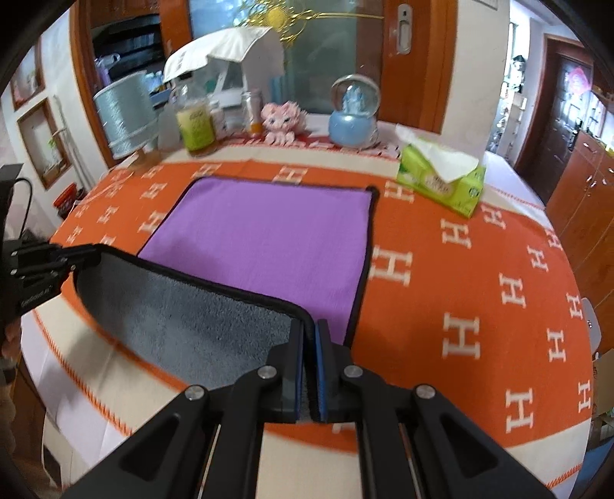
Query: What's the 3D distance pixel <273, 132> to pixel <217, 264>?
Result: approximately 351 mm
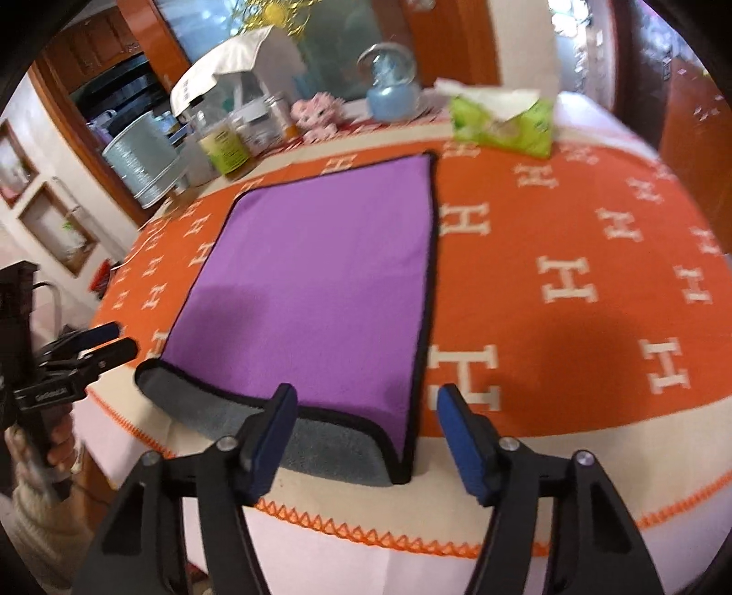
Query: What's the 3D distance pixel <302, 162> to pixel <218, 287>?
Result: approximately 260 mm
